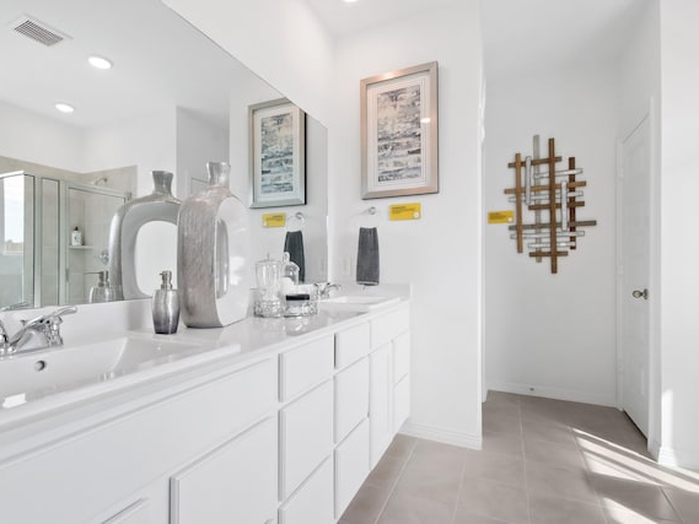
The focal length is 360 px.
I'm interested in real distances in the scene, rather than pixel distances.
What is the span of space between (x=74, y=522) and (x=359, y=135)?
2434 millimetres

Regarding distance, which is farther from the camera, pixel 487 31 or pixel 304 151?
pixel 487 31

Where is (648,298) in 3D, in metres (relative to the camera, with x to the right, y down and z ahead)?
(1.87, 0.23, 2.30)

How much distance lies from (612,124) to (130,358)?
3693 millimetres

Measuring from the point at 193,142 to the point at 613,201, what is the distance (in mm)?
3191

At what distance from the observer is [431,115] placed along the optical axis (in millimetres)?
2308

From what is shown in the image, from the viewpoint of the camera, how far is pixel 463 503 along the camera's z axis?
170cm

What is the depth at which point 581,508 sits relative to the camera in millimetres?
1681

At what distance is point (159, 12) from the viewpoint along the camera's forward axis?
124 cm

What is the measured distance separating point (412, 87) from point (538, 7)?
3.23ft

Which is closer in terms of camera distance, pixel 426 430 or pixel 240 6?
pixel 240 6

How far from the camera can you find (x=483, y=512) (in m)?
1.64

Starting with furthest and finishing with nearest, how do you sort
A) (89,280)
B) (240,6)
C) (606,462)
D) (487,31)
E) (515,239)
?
(515,239)
(487,31)
(606,462)
(240,6)
(89,280)

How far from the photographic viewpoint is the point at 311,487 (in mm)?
1185

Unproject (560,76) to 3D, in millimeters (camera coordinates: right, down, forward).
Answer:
(1826, -1609, 3149)

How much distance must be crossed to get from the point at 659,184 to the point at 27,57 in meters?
2.93

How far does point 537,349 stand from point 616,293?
30.0 inches

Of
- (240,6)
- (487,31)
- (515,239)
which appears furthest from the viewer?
(515,239)

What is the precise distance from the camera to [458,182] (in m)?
2.27

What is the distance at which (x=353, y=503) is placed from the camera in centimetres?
169

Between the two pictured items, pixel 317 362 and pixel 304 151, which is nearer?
pixel 317 362

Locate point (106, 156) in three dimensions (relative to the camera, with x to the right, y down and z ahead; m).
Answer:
(-0.75, -0.33, 1.08)

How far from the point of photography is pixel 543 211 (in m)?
3.19
